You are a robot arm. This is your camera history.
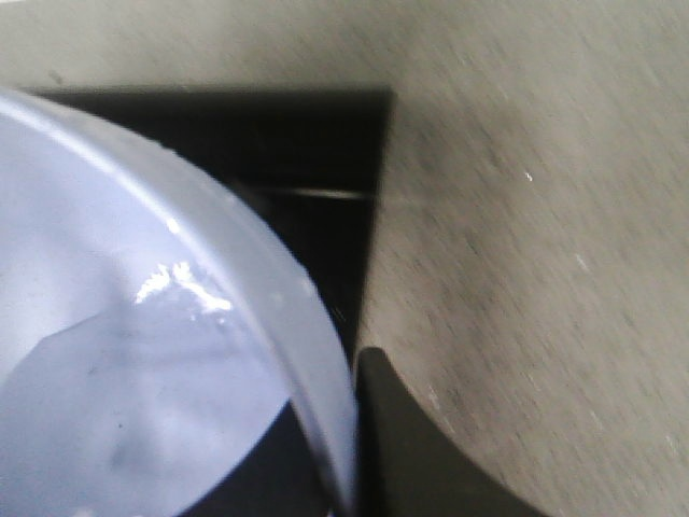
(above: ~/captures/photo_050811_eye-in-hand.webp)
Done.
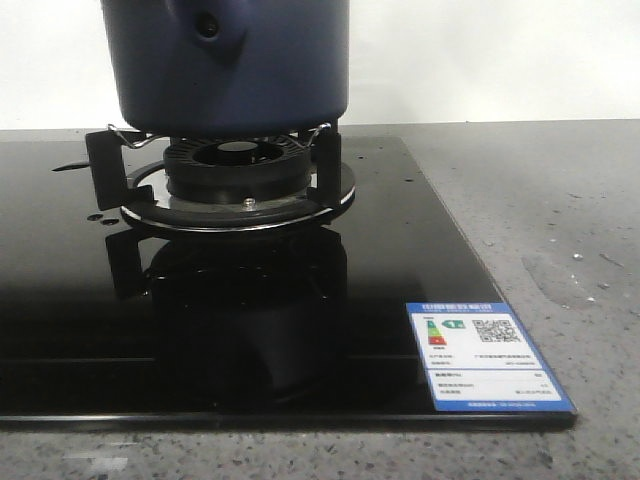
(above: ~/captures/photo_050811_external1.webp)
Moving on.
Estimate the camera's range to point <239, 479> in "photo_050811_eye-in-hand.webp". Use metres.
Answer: 0.069 metres.
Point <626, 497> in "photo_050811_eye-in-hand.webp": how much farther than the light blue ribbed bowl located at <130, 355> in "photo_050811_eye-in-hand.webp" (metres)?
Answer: 0.126 metres.
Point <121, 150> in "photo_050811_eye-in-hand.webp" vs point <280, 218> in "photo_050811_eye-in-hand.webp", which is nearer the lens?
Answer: Point <121, 150> in "photo_050811_eye-in-hand.webp".
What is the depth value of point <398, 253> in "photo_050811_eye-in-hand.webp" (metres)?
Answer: 0.354 metres.
